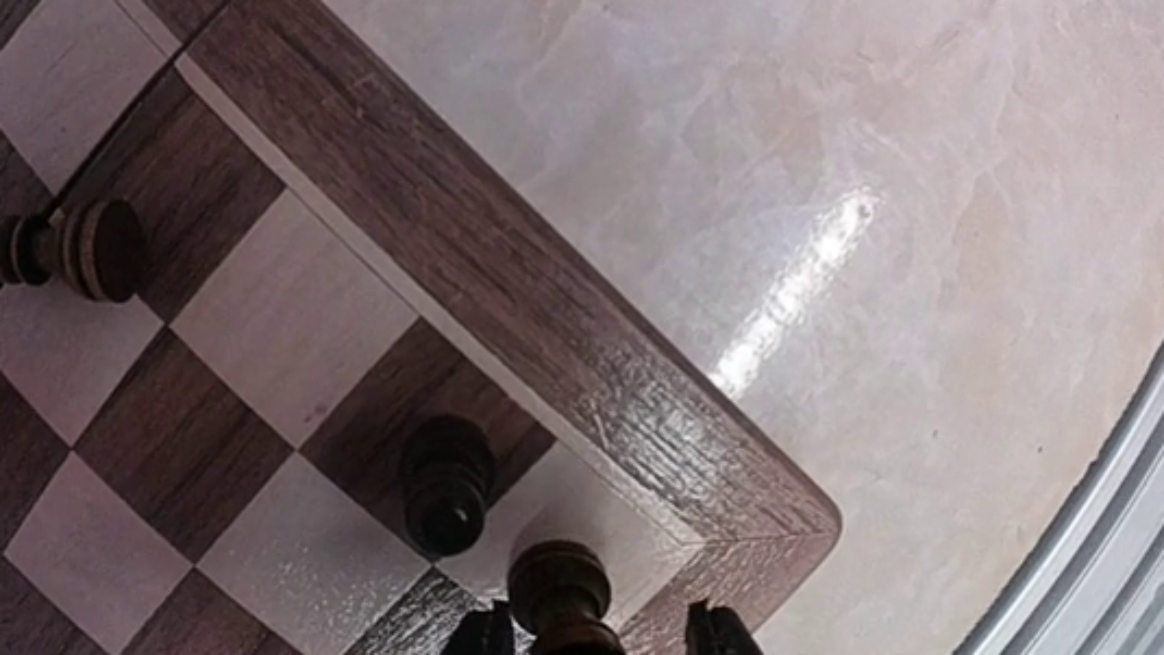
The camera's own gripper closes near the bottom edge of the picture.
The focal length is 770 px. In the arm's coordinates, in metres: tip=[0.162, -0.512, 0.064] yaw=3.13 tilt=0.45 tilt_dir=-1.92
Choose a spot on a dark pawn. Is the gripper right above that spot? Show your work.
Dark pawn: at (449, 464)
Where the gripper would land: (599, 640)
Error right in the image ≈ -0.019 m
Error up in the image ≈ 0.022 m
Image right, in the arm's axes = (cos(yaw), sin(yaw)) = (cos(3.13), sin(3.13)) = (-1.000, 0.012)
Image up, in the arm's axes = (-sin(yaw), cos(yaw)) = (-0.012, -1.000)
Move = error right × image right + error up × image up = -0.019 × (-1.000, 0.012) + 0.022 × (-0.012, -1.000) = (0.019, -0.022) m
Goal = tip + move = (0.162, -0.512) + (0.019, -0.022) = (0.181, -0.534) m
Distance to move = √(0.019² + (-0.022)²) = 0.029 m
Lined up (within 0.02 m)? 0.029 ≥ 0.02, so no
